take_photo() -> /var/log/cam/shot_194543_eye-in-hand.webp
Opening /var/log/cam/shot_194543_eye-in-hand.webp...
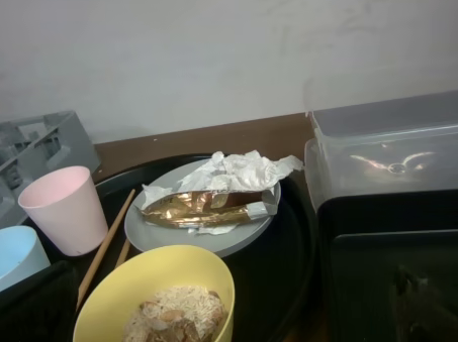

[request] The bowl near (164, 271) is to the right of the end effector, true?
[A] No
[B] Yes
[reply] A
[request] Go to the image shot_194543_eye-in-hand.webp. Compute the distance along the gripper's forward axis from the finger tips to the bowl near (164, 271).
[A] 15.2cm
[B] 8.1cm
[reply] A
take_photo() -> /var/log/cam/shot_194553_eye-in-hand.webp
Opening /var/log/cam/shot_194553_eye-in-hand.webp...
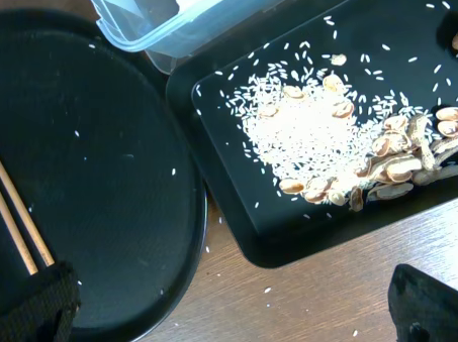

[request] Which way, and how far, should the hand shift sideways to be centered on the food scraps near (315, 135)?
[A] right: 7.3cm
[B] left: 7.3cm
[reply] A
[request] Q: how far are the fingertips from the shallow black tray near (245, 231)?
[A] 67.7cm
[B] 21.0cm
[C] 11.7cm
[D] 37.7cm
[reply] B
